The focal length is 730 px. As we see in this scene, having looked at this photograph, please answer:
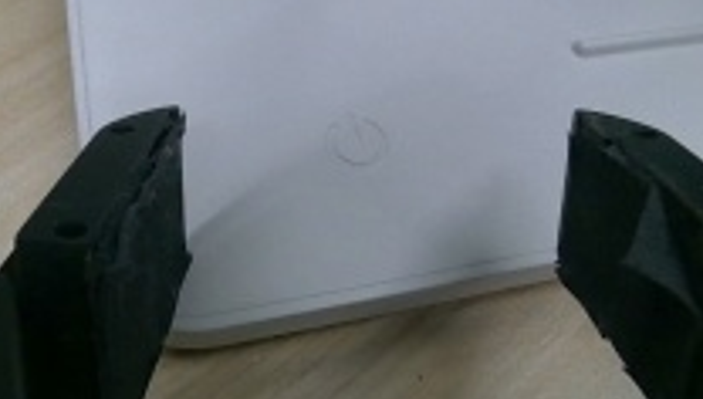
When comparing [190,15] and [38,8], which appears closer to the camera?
[190,15]

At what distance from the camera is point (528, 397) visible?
11.7cm

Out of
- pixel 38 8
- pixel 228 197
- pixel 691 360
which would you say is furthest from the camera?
pixel 38 8

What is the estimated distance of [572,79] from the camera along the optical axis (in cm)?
12.6

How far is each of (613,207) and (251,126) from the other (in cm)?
5.1

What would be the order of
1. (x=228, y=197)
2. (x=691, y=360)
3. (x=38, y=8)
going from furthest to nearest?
(x=38, y=8), (x=228, y=197), (x=691, y=360)

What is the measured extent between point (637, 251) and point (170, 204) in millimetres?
52

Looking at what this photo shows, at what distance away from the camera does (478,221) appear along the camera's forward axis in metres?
0.105

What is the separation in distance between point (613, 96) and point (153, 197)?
83 millimetres

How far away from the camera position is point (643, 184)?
0.258 ft

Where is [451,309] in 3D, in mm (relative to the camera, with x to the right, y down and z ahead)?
(15, 17, 118)

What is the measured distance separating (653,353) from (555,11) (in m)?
0.077

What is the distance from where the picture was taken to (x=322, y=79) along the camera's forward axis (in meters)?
0.114

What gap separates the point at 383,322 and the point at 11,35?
8.9cm

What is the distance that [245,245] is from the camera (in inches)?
3.85

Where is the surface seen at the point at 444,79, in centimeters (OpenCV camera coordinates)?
(1.5, -2.0, 11.9)

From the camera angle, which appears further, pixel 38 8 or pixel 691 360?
pixel 38 8

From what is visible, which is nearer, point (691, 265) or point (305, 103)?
point (691, 265)

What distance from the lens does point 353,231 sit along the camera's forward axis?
3.97 inches

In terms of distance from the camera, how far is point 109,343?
0.067 meters

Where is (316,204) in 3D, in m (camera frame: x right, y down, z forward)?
(-0.005, 0.001, 0.102)

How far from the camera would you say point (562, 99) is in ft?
0.401

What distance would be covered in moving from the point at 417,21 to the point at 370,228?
44 millimetres
